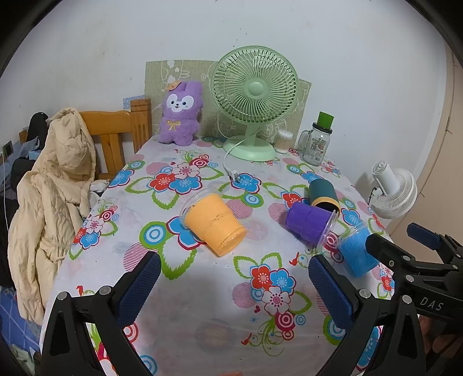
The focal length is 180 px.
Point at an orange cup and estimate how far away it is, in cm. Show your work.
Position in the image: (205, 213)
Opposite edges: (198, 237), (228, 207)
Apparent span = √((228 − 198)² + (237 − 207)²) = 42 px
True span ≈ 6.0 cm
Distance from the camera = focal length × true span / apparent span = 180 × 6.0 / 42 = 25.7 cm
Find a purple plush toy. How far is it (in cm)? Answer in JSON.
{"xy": [182, 103], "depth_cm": 47.6}
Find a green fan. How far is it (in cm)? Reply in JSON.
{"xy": [254, 84], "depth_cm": 34.0}
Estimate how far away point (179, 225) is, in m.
0.289
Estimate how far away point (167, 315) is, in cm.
17.3
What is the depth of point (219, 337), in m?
0.163
